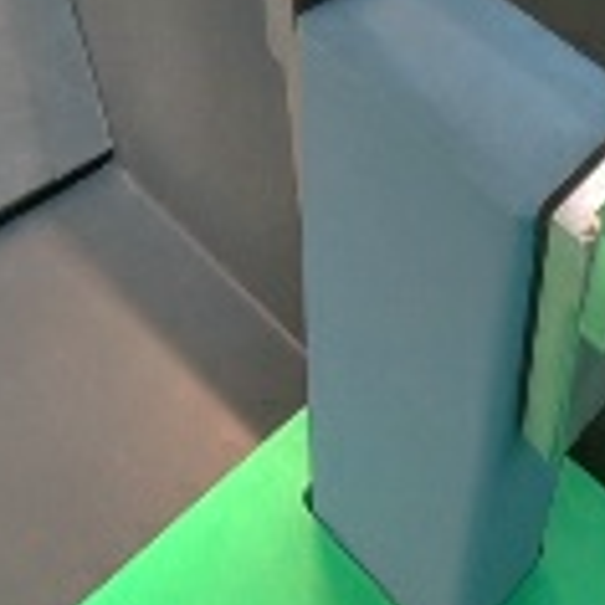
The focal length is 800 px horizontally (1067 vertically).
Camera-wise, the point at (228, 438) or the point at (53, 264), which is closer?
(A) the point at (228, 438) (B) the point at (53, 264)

A

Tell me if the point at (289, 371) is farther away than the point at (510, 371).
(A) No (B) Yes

B

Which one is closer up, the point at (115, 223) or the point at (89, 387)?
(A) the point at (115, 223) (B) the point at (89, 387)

B

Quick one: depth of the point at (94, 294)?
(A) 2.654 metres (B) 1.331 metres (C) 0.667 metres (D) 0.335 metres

D

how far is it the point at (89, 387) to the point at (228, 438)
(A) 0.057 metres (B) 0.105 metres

A

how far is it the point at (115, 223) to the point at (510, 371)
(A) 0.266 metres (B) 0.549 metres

A

